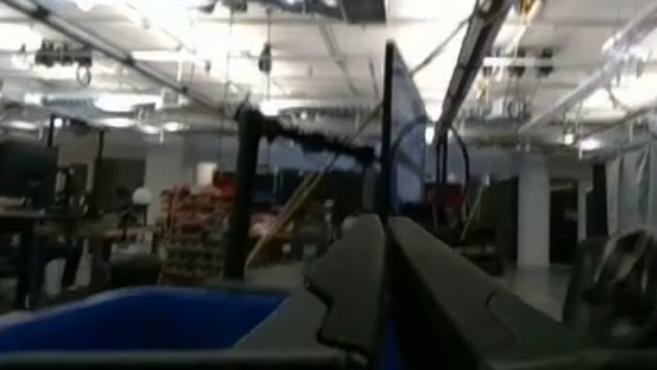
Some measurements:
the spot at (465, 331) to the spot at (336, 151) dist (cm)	129
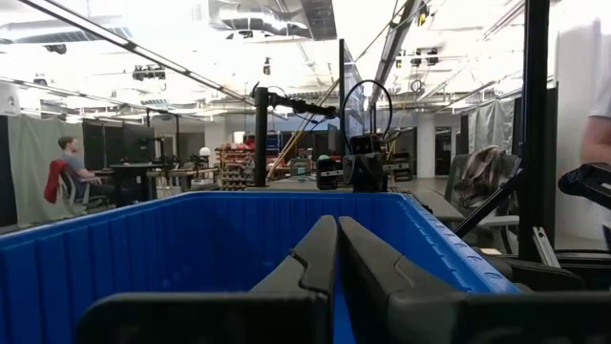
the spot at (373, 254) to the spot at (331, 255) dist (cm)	1
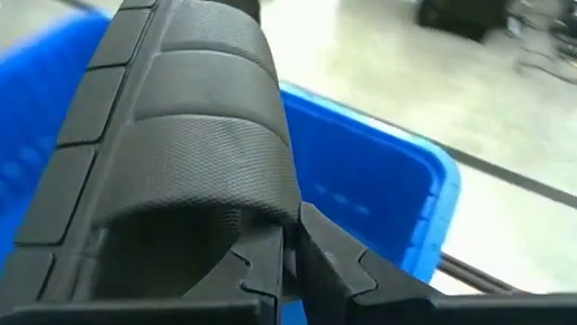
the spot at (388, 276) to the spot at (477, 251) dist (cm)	165
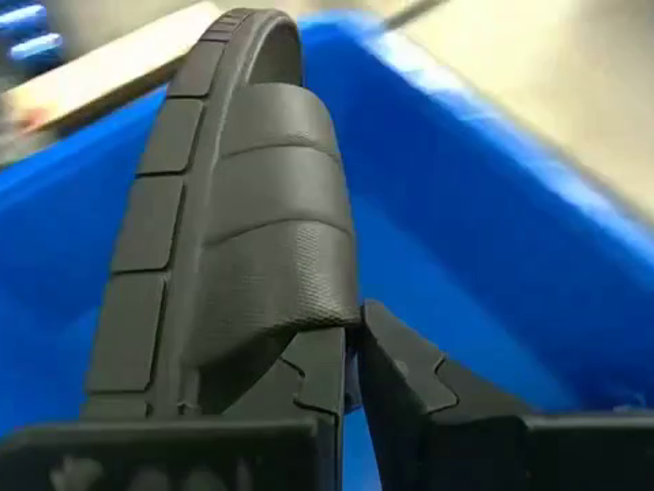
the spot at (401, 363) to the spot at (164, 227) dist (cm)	6
